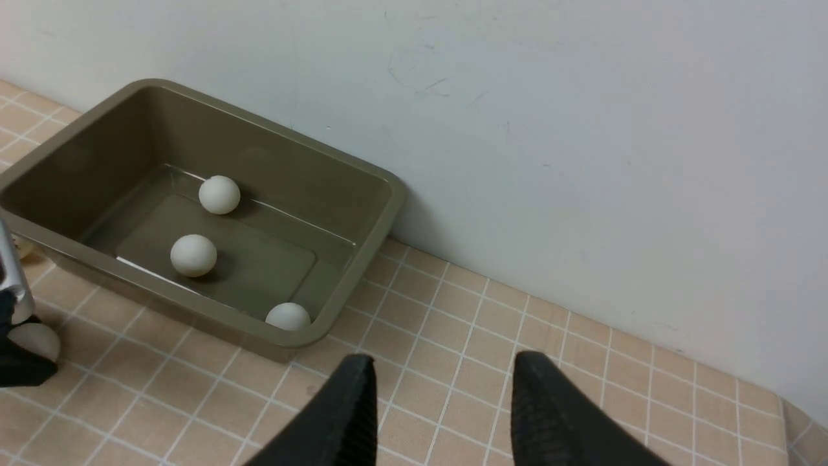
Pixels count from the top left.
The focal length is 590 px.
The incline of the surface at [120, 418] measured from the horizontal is 0 deg.
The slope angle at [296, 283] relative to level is 1 deg.
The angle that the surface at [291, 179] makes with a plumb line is 7 deg.
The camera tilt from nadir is 44 deg.
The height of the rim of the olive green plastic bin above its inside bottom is 9.1 cm.
